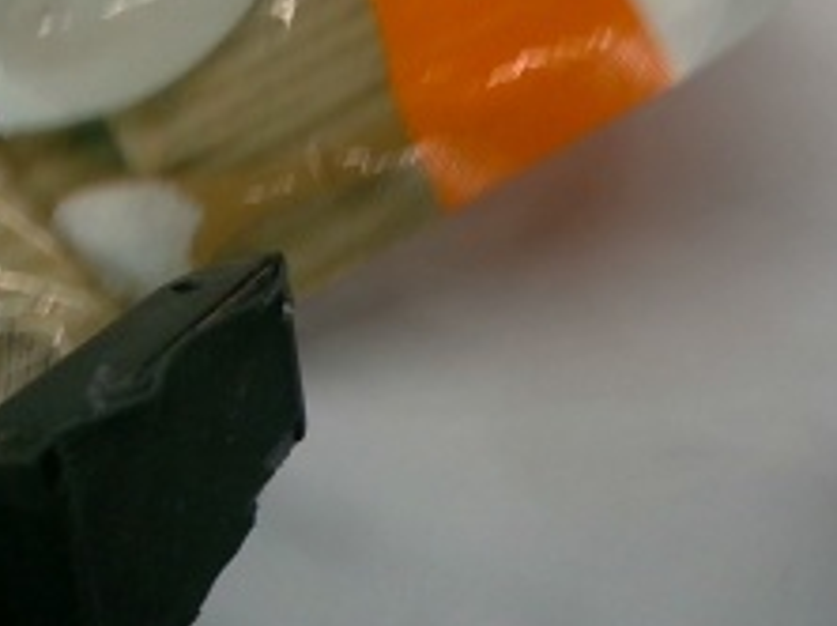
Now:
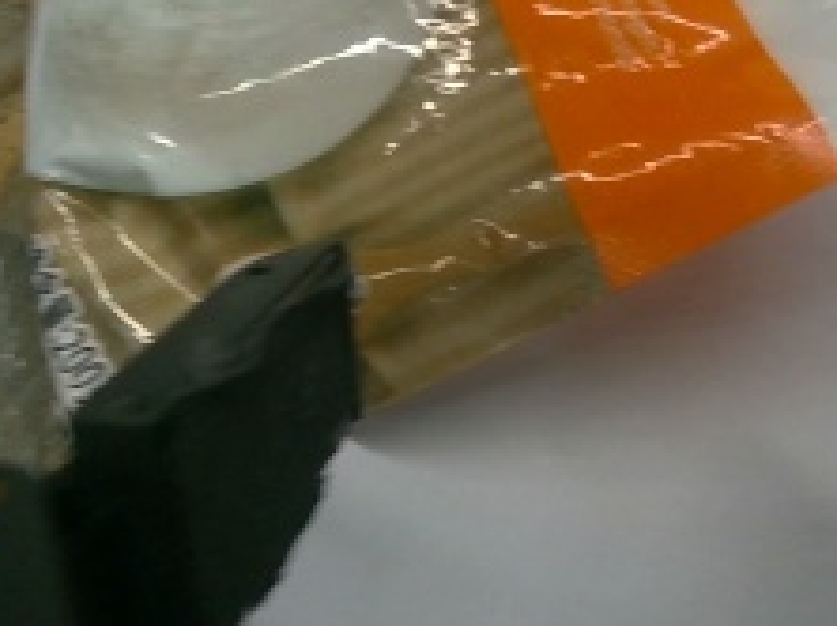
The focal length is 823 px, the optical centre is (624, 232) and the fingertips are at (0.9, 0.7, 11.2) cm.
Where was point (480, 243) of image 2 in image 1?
[314, 171]
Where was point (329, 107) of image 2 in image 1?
[171, 39]
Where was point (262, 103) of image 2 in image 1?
[101, 37]
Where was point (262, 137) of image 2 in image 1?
[101, 71]
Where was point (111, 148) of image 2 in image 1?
out of view
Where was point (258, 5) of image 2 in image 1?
out of view
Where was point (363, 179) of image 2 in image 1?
[205, 110]
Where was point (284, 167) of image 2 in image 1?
[124, 102]
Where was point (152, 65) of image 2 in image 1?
out of view
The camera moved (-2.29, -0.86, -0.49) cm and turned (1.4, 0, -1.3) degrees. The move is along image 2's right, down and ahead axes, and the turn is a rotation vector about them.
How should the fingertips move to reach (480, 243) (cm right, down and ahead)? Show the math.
Same point in image 1: (314, 171)
Lens distortion: small
Corrected for the turn = (314, 171) rotated by (-1.4, 0, 1.3) degrees = (316, 184)
Parallax in x = 316 - 480 = -164 px
Pixels from centre = 316 - 624 = -308 px
Depth = (focal length * move right - pixels from centre * move ahead) / parallax = (823 * (-2.29) - (-308) * (-0.49)) / (-164) = (-1884.67 - 150.92) / (-164) = -2035.59 / (-164) = 12.4 cm
Right of the camera = (x - centre x) * depth / focal length = (480 - 624) * 12.4 / 823 = -2.2 cm
Down from the camera = (y - centre y) * depth / focal length = (243 - 232) * 12.4 / 823 = 0.2 cm
From the fingertips = (right, down, depth) - fingertips = (-2.2, 0.2, 12.4) - (0.9, 0.7, 11.2) = (-3.1, -0.5, 1.2) cm
Between the fingers? maybe
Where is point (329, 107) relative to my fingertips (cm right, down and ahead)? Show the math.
Same point in image 1: (171, 39)
Lens distortion: small
Corrected for the turn = (171, 39) rotated by (-1.4, 0, 1.3) degrees = (178, 50)
Parallax in x = 178 - 329 = -151 px
Pixels from centre = 178 - 624 = -446 px
Depth = (focal length * move right - pixels from centre * move ahead) / parallax = (823 * (-2.29) - (-446) * (-0.49)) / (-151) = (-1884.67 - 218.54) / (-151) = -2103.21 / (-151) = 13.9 cm
Right of the camera = (x - centre x) * depth / focal length = (329 - 624) * 13.9 / 823 = -5.0 cm
Down from the camera = (y - centre y) * depth / focal length = (107 - 232) * 13.9 / 823 = -2.1 cm
From the fingertips = (right, down, depth) - fingertips = (-5.0, -2.1, 13.9) - (0.9, 0.7, 11.2) = (-5.9, -2.8, 2.7) cm
Between the fingers? no
